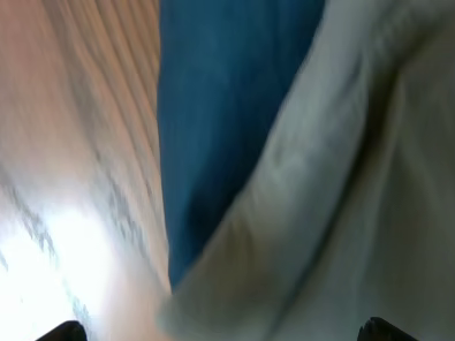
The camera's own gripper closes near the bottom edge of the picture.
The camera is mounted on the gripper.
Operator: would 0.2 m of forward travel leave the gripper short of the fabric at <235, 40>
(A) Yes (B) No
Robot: (B) No
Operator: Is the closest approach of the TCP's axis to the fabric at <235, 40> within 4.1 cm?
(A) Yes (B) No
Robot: (B) No
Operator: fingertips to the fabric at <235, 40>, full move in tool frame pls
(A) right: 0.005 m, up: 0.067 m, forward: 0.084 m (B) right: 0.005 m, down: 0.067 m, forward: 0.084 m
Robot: (A) right: 0.005 m, up: 0.067 m, forward: 0.084 m
